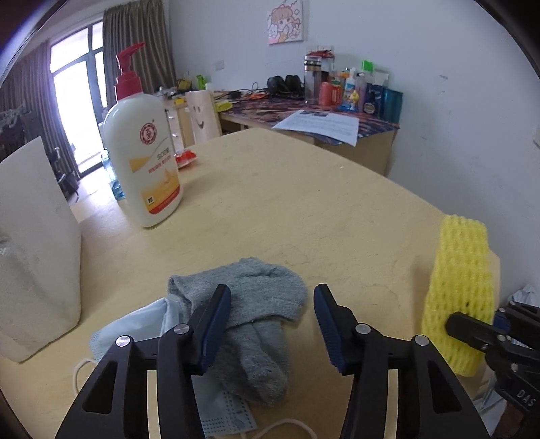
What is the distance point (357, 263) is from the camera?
0.176 meters

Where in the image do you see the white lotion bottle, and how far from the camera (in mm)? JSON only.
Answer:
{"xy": [149, 159], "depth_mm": 172}

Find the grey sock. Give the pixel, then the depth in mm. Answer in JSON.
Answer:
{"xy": [260, 317], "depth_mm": 119}

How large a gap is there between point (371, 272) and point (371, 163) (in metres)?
0.636

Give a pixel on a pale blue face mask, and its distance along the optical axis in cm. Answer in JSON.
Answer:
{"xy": [135, 328], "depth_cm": 9.7}

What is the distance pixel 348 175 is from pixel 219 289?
265 mm

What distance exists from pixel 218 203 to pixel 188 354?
7.91 inches

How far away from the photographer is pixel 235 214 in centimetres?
22.8

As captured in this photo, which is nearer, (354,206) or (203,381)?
(203,381)

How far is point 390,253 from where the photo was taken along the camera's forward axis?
0.603ft

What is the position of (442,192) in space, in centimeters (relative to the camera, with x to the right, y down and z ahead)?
(73.8, -18.2, 65.6)

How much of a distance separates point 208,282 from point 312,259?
0.308 ft

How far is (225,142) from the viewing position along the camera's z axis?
15.91 inches

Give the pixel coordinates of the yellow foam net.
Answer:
[459, 287]

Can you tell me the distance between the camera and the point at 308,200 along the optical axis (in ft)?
0.807

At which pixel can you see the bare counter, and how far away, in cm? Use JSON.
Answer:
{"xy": [304, 203], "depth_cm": 24.1}

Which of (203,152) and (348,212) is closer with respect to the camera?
(348,212)

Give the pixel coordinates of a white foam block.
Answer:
[37, 253]

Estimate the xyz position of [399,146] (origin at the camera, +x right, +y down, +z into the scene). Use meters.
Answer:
(0.567, -0.394, 0.737)

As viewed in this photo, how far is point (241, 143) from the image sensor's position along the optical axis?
39.6 cm

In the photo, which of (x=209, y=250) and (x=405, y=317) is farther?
(x=209, y=250)

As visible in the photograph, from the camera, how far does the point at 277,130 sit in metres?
0.472

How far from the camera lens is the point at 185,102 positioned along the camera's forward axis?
1173 mm
